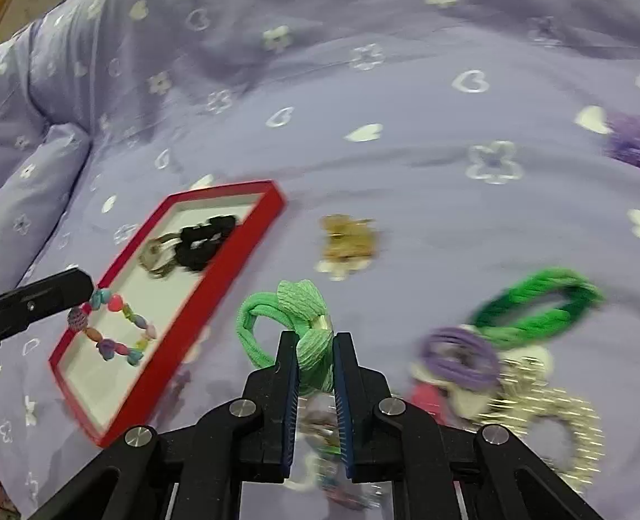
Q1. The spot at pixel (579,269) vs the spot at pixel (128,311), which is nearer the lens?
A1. spot at pixel (579,269)

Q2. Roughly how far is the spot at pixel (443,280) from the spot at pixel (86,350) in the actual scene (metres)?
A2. 0.385

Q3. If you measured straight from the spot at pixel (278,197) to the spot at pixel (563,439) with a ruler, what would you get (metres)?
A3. 0.302

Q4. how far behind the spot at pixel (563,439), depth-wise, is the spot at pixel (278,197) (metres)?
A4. 0.208

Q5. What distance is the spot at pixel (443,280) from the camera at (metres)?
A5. 0.210

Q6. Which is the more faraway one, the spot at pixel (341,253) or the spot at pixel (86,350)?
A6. spot at pixel (86,350)

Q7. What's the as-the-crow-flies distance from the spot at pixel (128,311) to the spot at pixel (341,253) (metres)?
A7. 0.157

